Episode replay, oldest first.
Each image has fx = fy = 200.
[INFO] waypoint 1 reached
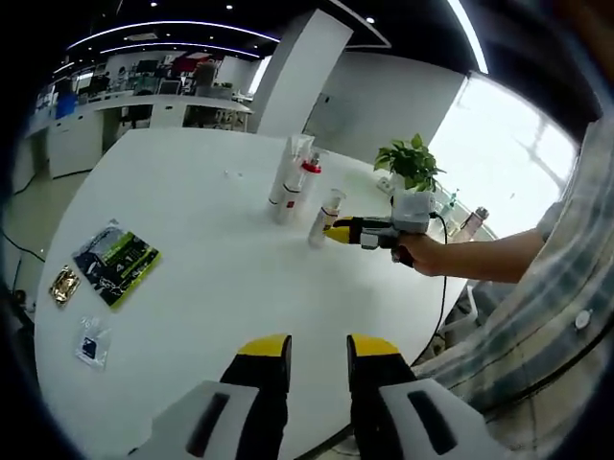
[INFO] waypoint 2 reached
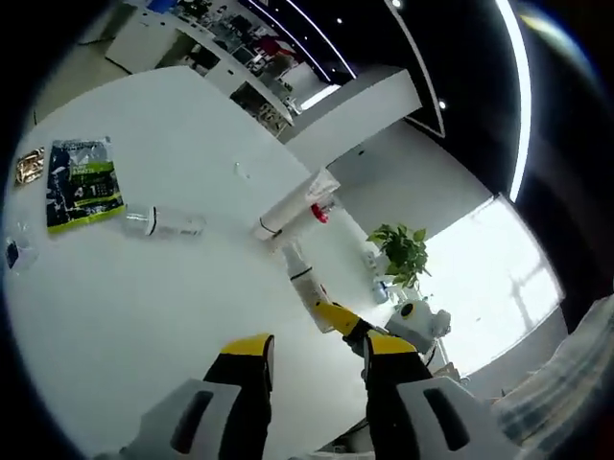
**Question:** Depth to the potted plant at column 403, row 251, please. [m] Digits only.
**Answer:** 0.984

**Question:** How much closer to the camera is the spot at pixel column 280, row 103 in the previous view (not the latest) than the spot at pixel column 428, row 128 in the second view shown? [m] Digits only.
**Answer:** 0.468

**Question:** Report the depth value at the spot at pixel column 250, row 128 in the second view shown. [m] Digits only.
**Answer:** 0.699

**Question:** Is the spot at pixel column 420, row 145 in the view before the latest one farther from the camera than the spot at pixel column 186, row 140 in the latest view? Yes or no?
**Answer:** yes

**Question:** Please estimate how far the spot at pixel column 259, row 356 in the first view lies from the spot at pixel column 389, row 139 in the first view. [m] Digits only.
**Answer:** 2.955

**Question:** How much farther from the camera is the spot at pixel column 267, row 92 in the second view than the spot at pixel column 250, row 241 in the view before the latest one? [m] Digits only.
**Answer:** 1.711

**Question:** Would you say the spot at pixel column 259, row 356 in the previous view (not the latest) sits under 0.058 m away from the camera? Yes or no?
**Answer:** no

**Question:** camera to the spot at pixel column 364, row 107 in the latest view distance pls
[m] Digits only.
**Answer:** 2.241

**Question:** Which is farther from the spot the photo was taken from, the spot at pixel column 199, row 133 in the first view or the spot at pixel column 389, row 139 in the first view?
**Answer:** spot at pixel column 389, row 139 in the first view

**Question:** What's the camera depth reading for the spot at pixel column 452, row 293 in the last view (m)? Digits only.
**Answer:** 1.947

